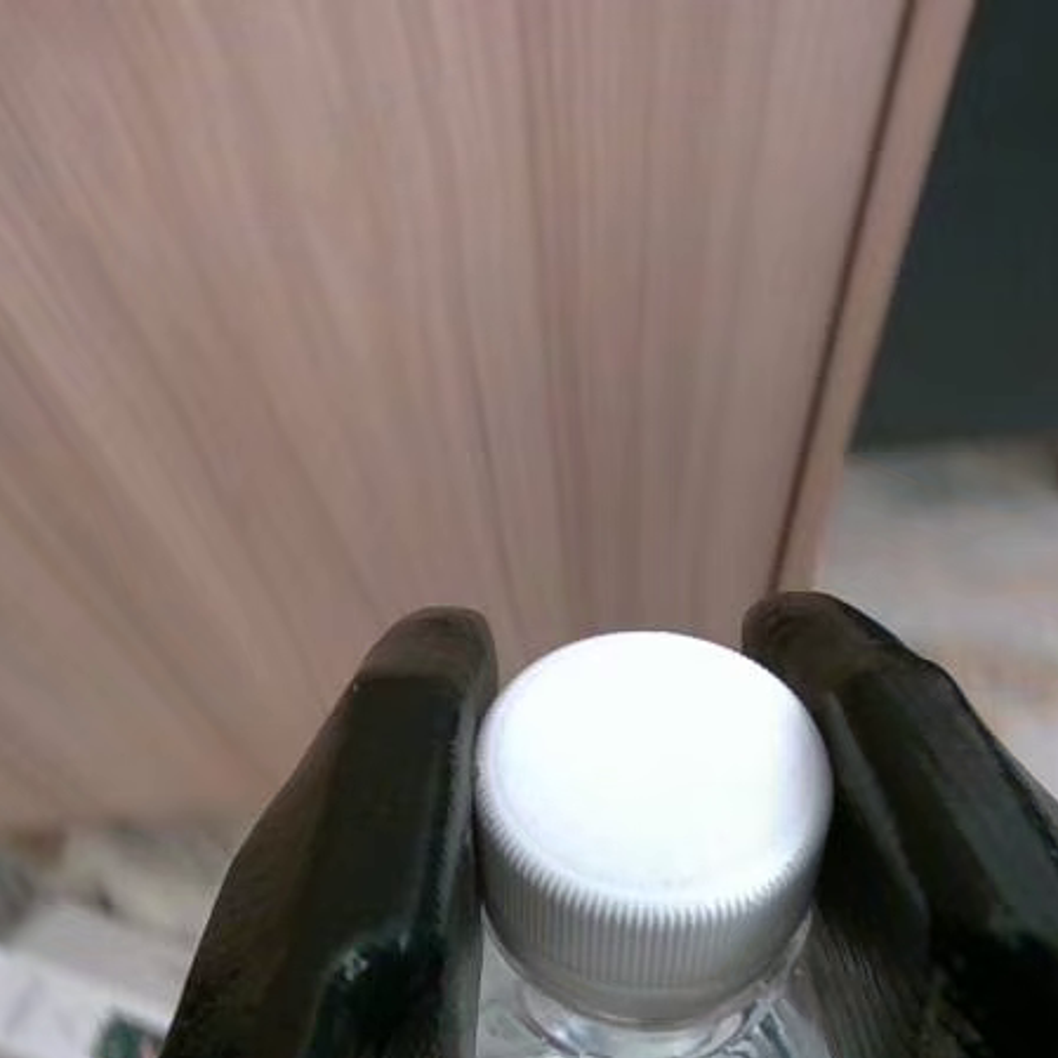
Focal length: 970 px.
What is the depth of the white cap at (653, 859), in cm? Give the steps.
Physical size ≈ 3.1 cm
Edge pixels: (653, 632), (653, 1021)
Size in the image = 1021 − 632 = 389 px
Depth = focal length × physical size ÷ size in the image = 970 × 3.1 ÷ 389 = 7.7 cm
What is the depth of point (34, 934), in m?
0.773
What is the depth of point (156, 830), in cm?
82.3
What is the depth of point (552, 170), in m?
0.302
